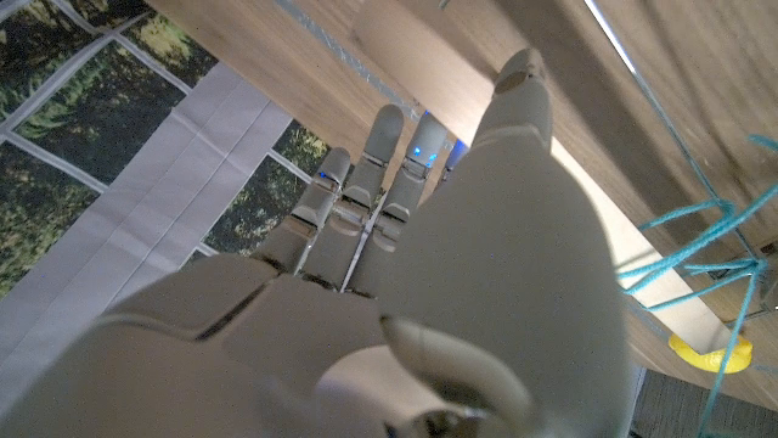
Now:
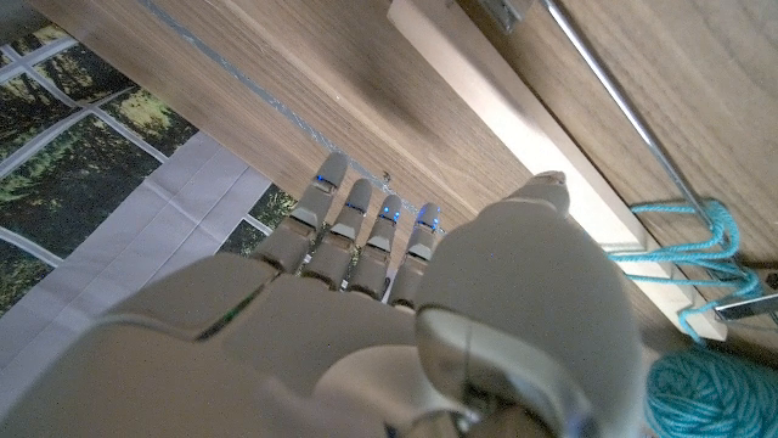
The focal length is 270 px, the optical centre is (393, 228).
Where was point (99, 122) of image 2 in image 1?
[122, 49]
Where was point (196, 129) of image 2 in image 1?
[216, 60]
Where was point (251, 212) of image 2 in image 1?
[274, 147]
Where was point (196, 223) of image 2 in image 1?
[223, 156]
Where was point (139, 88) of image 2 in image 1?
[155, 13]
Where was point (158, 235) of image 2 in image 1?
[190, 166]
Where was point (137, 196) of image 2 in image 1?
[167, 127]
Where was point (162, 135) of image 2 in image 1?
[183, 66]
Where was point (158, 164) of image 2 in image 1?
[183, 96]
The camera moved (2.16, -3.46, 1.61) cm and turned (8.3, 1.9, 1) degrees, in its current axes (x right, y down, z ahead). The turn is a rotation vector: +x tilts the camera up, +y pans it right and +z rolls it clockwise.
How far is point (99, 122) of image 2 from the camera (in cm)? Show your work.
Same point in image 1: (122, 49)
Lens distortion: small, but non-square pixels can throw off triangulation
Estimated depth ≈ 44.2 cm
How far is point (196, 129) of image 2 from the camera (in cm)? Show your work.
Same point in image 1: (216, 60)
Lens distortion: small, but non-square pixels can throw off triangulation
Estimated depth ≈ 49.8 cm
